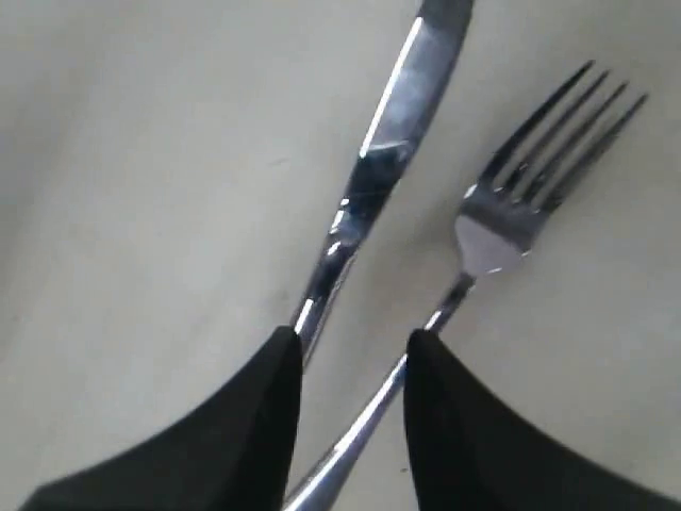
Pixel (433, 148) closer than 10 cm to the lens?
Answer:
no
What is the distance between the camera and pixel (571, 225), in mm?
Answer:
about 164 mm
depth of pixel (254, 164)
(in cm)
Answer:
about 17.2 cm
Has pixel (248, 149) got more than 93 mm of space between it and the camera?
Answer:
yes
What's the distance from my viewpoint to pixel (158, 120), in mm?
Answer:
about 173 mm
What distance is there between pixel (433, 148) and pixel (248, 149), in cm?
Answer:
about 6.0 cm
